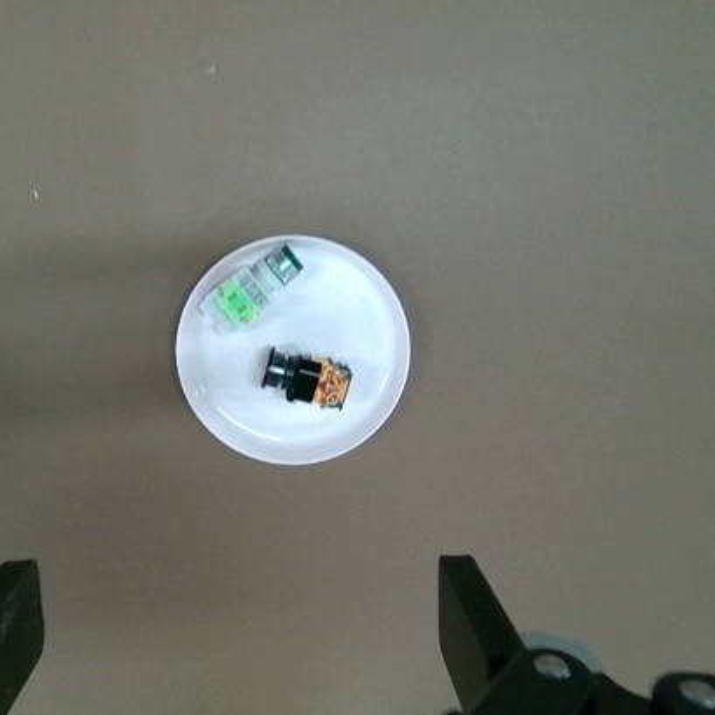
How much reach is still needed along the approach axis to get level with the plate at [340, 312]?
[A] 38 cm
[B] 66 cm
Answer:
[A] 38 cm
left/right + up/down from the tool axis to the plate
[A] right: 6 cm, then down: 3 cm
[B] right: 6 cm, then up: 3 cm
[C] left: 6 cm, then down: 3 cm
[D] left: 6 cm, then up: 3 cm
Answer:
[B] right: 6 cm, then up: 3 cm
